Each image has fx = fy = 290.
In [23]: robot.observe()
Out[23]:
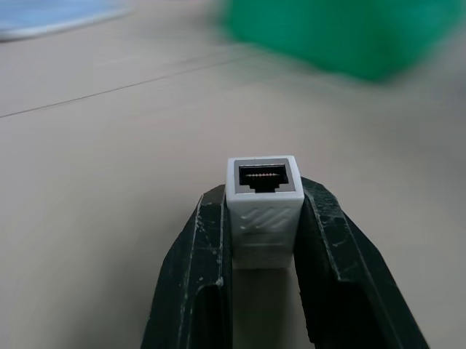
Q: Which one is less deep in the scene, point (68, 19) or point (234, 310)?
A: point (234, 310)
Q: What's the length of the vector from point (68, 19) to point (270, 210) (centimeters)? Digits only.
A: 33.2
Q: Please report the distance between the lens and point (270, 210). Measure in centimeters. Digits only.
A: 7.6
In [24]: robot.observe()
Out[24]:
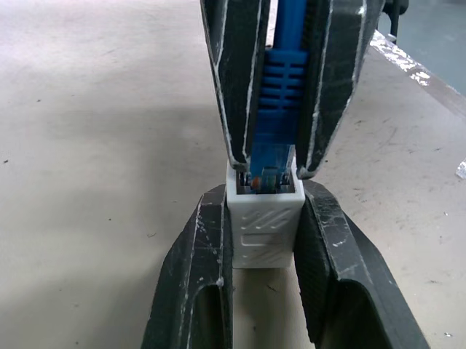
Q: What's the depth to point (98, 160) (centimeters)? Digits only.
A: 12.1
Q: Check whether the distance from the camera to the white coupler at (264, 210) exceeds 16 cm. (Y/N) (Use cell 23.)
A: N
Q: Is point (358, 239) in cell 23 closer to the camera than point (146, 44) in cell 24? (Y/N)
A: Y
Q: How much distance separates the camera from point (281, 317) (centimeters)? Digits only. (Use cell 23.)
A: 7.7
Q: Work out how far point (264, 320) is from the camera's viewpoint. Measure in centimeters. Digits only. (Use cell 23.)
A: 7.7
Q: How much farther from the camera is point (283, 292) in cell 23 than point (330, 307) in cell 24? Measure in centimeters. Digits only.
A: 2.1
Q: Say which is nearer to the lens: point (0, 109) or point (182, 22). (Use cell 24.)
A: point (0, 109)
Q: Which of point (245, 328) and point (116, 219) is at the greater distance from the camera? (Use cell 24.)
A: point (116, 219)
